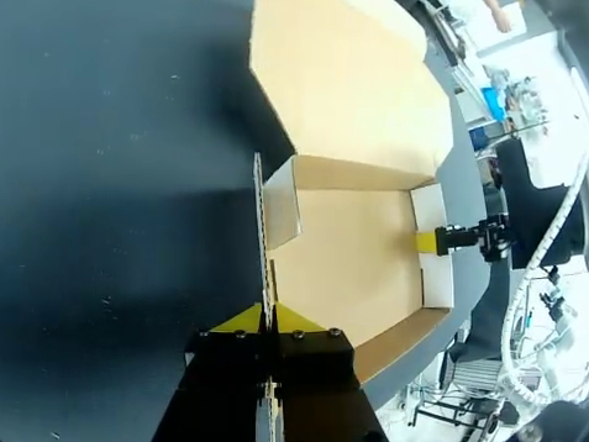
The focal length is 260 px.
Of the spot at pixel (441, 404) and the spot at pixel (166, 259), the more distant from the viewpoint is the spot at pixel (441, 404).
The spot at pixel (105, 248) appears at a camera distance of 11.1 centimeters.
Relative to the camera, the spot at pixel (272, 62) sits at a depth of 13.1 centimeters.
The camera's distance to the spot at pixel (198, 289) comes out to 13.8 centimeters.
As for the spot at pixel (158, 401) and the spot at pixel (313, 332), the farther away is the spot at pixel (158, 401).
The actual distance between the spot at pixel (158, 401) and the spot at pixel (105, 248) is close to 9.7 centimeters.
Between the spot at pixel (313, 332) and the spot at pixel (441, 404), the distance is 214.6 centimeters.
